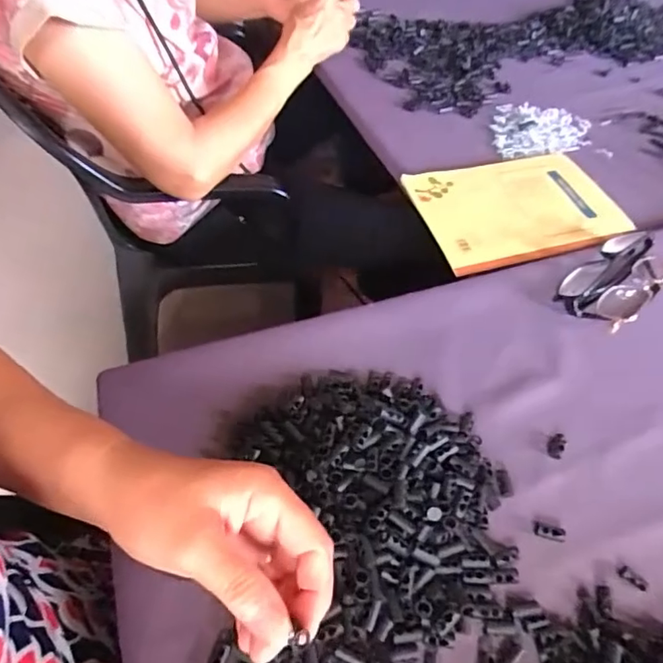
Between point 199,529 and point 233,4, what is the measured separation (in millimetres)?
804

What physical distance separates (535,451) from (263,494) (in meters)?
0.23

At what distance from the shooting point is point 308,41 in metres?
0.67

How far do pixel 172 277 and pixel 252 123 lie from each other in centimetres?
29.6

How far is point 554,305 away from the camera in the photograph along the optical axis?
482 millimetres

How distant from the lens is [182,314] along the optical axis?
0.86m

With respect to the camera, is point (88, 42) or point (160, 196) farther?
point (160, 196)

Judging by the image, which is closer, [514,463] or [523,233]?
[514,463]

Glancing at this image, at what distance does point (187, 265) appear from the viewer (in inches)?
31.16

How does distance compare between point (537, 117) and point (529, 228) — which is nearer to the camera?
point (529, 228)

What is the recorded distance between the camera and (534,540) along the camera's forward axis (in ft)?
1.20

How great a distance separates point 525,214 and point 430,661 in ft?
1.41

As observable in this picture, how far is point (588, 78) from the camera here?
31.14 inches

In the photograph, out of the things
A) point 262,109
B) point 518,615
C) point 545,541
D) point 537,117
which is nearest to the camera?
point 518,615

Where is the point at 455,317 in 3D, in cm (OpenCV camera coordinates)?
(10.7, -1.3, 46.0)

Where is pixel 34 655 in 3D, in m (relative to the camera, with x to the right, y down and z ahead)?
(-0.157, 0.171, 0.272)

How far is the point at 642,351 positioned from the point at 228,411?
0.35m

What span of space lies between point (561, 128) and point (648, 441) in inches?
17.42

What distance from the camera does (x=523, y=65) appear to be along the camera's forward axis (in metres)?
0.79

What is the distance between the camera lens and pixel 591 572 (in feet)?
1.17

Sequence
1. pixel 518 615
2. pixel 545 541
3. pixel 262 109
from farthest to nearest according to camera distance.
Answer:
pixel 262 109 > pixel 545 541 > pixel 518 615

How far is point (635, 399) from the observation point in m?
0.43

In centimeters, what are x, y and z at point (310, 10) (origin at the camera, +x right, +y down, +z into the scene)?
(-2.8, -41.1, 65.5)
